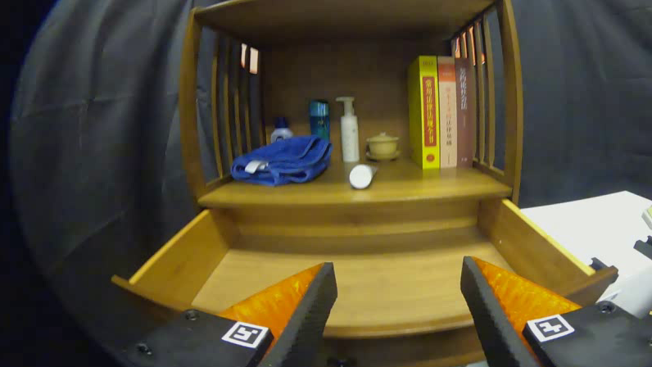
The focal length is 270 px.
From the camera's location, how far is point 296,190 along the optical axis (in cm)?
51.6

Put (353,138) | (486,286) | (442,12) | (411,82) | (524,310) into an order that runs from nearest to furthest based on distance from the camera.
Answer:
(524,310) < (486,286) < (442,12) < (411,82) < (353,138)

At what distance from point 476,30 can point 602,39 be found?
970mm

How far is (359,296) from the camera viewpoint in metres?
0.387

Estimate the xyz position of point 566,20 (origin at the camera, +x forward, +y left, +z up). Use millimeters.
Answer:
(562, -952, 797)

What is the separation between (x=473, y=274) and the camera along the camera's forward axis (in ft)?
0.383

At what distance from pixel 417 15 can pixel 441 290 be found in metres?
0.619

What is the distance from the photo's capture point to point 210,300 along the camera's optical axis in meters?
0.406

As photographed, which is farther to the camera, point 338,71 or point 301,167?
point 338,71

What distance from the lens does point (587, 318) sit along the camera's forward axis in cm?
4.6

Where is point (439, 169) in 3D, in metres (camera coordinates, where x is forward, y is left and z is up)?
(0.533, -0.239, 0.033)

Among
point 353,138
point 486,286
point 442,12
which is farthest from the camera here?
point 353,138

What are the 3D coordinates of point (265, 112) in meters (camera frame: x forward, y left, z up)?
(0.759, 0.187, 0.231)

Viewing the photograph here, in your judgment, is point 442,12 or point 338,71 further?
point 338,71

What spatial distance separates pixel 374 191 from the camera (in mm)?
470

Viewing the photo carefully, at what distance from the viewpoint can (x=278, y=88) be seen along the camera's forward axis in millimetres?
728

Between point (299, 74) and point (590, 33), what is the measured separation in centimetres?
128.9

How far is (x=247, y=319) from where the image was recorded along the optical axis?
0.096 m

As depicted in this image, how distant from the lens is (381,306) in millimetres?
355

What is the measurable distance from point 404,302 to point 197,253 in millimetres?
374

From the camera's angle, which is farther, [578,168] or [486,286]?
[578,168]

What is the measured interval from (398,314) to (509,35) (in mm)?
540

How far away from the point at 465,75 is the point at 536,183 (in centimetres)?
71.1
